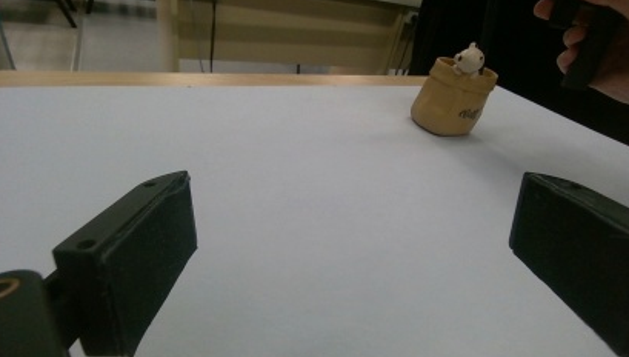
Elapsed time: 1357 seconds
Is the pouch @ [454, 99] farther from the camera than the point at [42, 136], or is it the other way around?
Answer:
The pouch @ [454, 99] sits farther back.
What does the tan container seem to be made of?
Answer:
fabric
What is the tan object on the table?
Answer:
a small pouch
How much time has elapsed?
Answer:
The elapsed time is 1357 seconds.
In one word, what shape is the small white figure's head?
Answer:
round
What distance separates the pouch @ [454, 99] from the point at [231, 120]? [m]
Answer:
They're about 0.250 metres apart.
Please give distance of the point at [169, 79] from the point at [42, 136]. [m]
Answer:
About 0.210 metres, straight-line.
